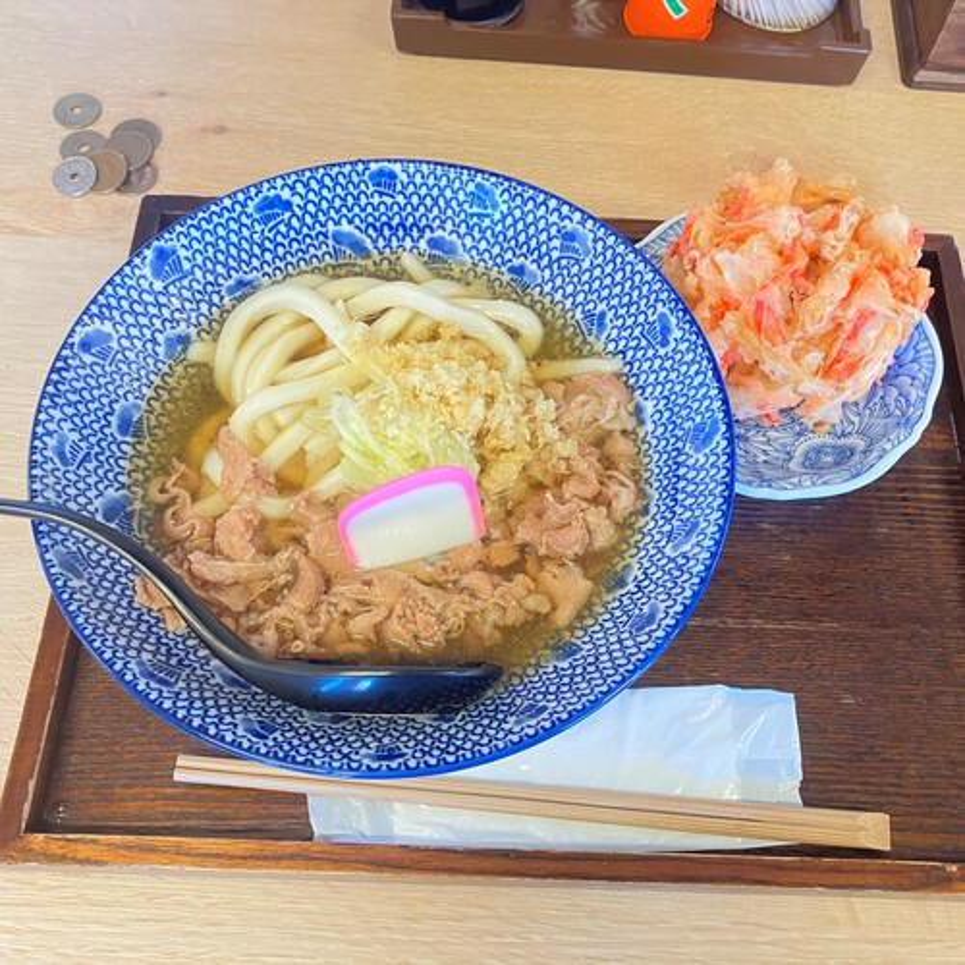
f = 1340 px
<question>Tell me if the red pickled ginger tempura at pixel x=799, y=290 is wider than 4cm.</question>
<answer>Yes</answer>
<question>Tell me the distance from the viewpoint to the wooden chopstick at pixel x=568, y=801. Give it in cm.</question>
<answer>39.2cm</answer>
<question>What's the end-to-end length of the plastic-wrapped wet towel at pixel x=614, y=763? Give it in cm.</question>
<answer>14.7cm</answer>
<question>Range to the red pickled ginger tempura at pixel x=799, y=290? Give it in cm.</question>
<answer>44.2cm</answer>
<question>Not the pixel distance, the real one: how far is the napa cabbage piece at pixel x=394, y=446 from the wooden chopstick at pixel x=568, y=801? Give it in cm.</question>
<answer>12.1cm</answer>
